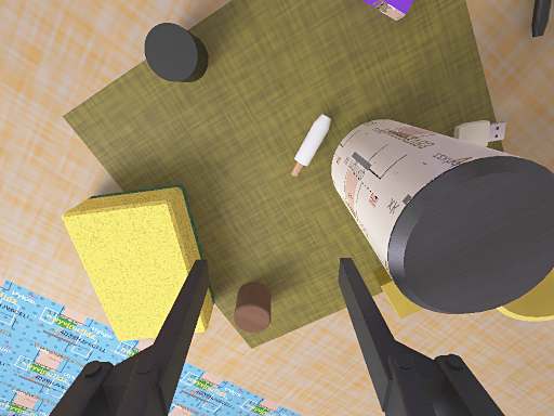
Looking at the can at (448, 215) and the plug at (311, 143), the one further back is the plug.
Looking at the cylinder at (253, 308) and the cap at (175, 53), the one further back is the cylinder.
Looking at the surface at (330, 388) and the sponge at (137, 256), the one further back is the surface at (330, 388).
Looking at the surface at (288, 225) and the surface at (387, 57), the one further back is the surface at (288, 225).
The plug at (311, 143) and the sponge at (137, 256) sit about 14.3 cm from each other.
The scene depth at the surface at (447, 41) is 18.7 cm.
The camera is separated from the surface at (361, 121) by 20.5 cm.
